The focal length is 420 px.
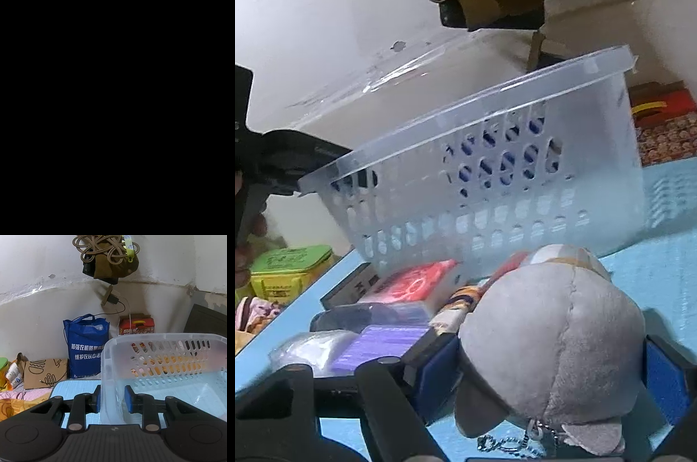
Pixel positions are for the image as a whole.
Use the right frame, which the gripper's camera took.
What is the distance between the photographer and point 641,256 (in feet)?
0.849

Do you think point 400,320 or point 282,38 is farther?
point 282,38

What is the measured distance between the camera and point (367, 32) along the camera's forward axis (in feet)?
3.391

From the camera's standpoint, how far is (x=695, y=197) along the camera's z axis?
0.985 feet

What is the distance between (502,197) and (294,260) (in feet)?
3.514

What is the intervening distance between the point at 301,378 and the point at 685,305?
0.188 metres

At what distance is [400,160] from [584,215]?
132mm

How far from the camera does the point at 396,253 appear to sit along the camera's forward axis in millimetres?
351

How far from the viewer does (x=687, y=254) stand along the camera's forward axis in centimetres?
23.9

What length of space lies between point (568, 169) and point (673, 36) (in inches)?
36.46

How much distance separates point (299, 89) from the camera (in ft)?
3.665

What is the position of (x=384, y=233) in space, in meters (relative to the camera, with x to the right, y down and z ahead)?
(-0.067, 0.002, 0.344)

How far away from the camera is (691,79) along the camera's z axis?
946 millimetres

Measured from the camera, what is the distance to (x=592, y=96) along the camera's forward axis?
0.228 meters

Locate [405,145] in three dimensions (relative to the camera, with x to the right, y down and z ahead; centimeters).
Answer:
(-4.2, -5.7, 28.0)

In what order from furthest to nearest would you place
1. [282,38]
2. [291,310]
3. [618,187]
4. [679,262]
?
[282,38] → [291,310] → [618,187] → [679,262]

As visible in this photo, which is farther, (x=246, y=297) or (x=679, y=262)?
(x=246, y=297)
